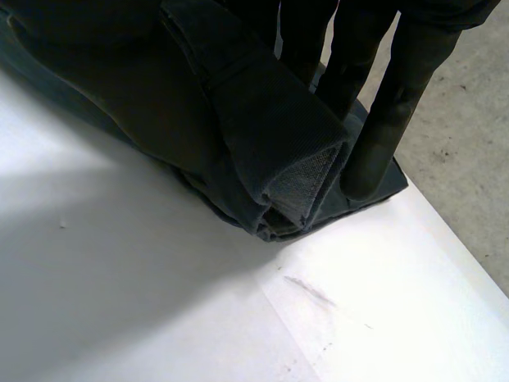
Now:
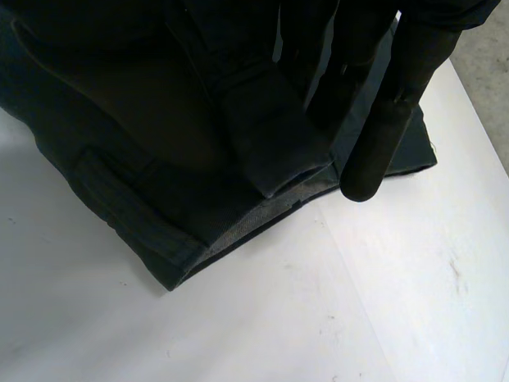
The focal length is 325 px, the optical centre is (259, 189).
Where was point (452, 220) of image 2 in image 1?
[470, 347]
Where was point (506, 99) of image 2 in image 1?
[452, 186]
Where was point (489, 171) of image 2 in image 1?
[464, 262]
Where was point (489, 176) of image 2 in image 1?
[466, 268]
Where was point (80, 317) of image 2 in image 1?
out of view
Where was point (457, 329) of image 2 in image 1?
out of view
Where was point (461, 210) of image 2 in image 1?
[470, 326]
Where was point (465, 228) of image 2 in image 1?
[483, 350]
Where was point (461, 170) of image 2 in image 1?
[447, 274]
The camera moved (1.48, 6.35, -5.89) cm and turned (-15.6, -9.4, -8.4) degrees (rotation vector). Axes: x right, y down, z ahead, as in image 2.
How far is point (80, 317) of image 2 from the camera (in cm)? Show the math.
In image 1: out of view, so can't triangulate
Estimated depth ≈ 12.7 cm
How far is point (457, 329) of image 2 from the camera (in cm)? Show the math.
In image 1: out of view, so can't triangulate
Estimated depth ≈ 29.2 cm
